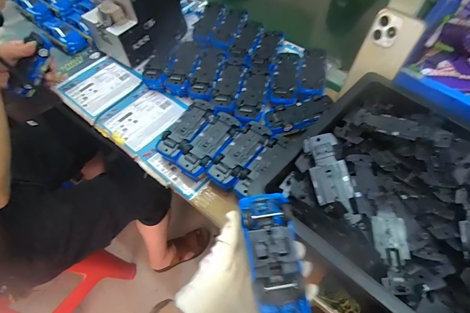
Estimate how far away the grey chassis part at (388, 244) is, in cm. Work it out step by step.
Edge pixels: (386, 210), (395, 270)
Physical span ~ 7.6 cm
Span in the image = sqrt((395 - 386)**2 + (270 - 210)**2) = 61 px
Focal length ~ 260 px
Distance = focal length * physical span / span in the image = 260 * 7.6 / 61 = 32.4 cm
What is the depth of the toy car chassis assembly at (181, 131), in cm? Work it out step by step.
Edge pixels: (206, 103), (162, 155)
Physical span ~ 12.5 cm
Span in the image = sqrt((206 - 162)**2 + (155 - 103)**2) = 68 px
Distance = focal length * physical span / span in the image = 260 * 12.5 / 68 = 47.8 cm
